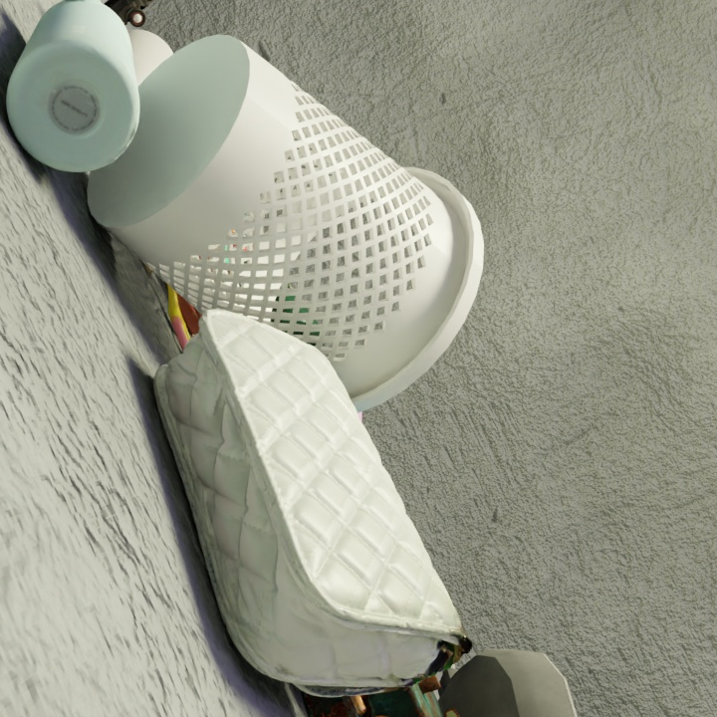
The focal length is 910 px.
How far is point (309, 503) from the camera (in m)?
0.441
